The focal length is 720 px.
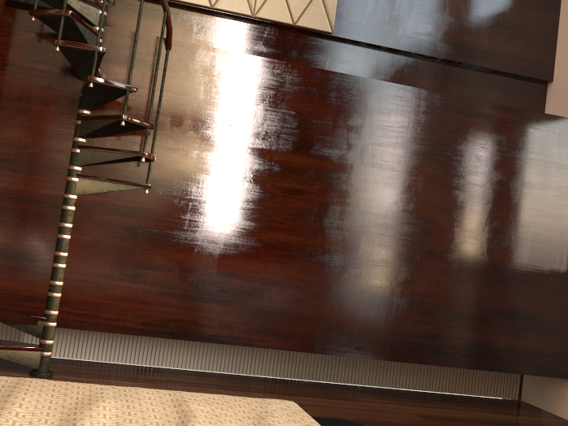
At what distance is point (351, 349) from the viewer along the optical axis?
15.1 feet

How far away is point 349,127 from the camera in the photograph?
4.62m

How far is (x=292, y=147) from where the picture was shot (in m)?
4.52

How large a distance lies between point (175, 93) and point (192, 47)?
0.30 metres

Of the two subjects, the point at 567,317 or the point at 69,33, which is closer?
the point at 69,33

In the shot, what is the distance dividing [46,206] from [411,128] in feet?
7.68

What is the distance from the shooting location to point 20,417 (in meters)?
1.88

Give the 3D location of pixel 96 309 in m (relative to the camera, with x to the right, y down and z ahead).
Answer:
(-1.09, 0.56, 4.21)

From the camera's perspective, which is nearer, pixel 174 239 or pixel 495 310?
pixel 174 239

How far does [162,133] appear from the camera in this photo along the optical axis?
4310 millimetres

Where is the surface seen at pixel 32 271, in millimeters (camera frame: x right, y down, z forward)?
(-1438, 335, 4118)

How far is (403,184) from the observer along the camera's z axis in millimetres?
4709

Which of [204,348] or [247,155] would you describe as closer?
[247,155]

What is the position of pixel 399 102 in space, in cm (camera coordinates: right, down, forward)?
(76, -72, 471)

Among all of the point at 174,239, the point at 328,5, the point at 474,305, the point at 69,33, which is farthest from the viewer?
the point at 328,5

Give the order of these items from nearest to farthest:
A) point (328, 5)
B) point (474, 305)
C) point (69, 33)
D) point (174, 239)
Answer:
1. point (69, 33)
2. point (174, 239)
3. point (474, 305)
4. point (328, 5)

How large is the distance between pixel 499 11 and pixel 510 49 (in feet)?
1.02

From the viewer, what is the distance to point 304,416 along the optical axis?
94.4 inches

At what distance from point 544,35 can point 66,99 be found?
3727mm

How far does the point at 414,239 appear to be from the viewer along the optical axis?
15.5ft

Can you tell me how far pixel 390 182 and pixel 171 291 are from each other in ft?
5.11

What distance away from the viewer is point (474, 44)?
5506 mm

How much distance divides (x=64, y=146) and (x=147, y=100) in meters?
0.56
